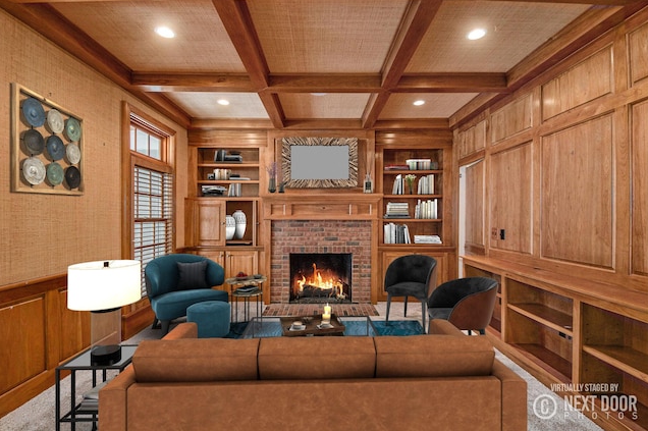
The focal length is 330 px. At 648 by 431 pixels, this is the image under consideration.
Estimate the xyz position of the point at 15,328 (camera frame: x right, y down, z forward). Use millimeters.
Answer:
(-2213, 812, 2348)

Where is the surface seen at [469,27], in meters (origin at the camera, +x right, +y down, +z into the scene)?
(1.14, -1.49, 2.58)

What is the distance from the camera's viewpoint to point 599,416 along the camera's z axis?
217 centimetres

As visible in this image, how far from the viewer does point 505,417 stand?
143 cm

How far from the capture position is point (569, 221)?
2803 mm

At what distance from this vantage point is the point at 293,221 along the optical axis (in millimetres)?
5125

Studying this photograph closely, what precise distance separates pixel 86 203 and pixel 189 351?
93.0 inches

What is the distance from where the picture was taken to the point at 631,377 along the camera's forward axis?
2.36 metres

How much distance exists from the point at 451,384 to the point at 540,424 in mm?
1320

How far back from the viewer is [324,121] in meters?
5.08

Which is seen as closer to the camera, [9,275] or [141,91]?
[9,275]

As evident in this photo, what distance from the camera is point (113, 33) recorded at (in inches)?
107

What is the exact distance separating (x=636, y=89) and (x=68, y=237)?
14.7ft

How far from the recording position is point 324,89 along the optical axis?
3.47m

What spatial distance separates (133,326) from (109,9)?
10.5ft

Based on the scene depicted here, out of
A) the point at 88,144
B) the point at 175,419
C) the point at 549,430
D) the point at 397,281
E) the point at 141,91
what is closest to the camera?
the point at 175,419

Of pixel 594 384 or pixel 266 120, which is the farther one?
pixel 266 120

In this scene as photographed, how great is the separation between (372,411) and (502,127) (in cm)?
356

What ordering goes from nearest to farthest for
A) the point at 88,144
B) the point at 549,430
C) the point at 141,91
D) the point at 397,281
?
1. the point at 549,430
2. the point at 88,144
3. the point at 141,91
4. the point at 397,281

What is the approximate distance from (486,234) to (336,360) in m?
3.39

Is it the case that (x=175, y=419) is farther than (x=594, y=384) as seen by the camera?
No

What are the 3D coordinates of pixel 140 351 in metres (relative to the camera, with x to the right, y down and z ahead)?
(-0.82, 0.60, 1.45)

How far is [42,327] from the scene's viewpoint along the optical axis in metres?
2.58
